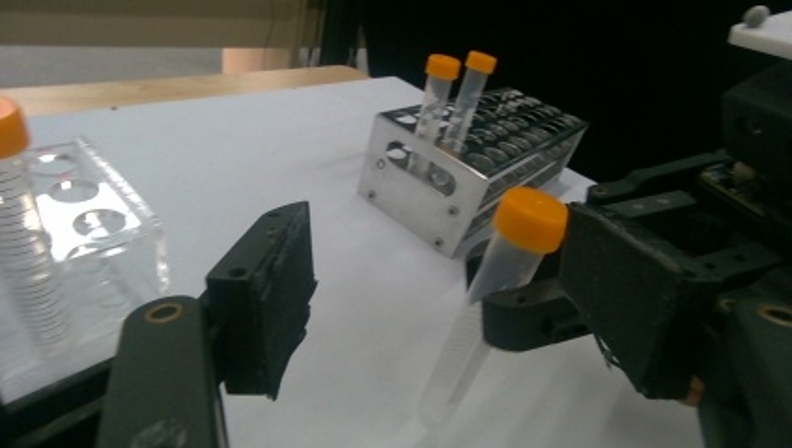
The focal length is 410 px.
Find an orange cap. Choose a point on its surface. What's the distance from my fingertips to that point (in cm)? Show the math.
Where the fingertips would meet: at (431, 231), depth ≈ 11.2 cm
Orange cap: at (529, 221), depth ≈ 11.4 cm
Forward = object depth - fingertip depth = 11.4 - 11.2 = 0.2 cm
Right of the fingertips ≈ 2.8 cm
Down from the fingertips ≈ -0.3 cm
Straight-line distance = √(forward² + right² + down²) = √(0.2² + 2.8² + (-0.3)²) = 2.8 cm
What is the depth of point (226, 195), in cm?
30.3
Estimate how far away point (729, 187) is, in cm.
15.2
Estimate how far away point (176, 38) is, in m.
1.422
